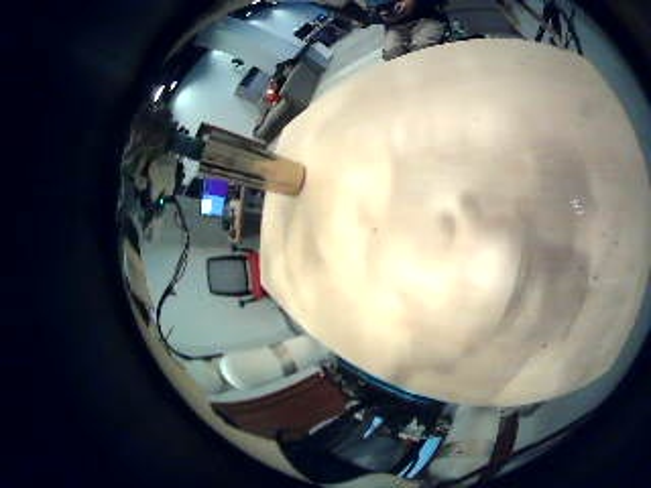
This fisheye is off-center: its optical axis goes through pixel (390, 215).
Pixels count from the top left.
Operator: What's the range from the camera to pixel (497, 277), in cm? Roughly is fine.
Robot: 16
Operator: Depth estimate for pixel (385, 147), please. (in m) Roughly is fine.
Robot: 0.27
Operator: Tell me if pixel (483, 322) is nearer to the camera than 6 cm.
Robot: No.
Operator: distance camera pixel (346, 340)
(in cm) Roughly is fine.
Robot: 26
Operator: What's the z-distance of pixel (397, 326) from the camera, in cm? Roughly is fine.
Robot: 21
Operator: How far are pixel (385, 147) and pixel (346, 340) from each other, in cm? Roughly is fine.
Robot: 40
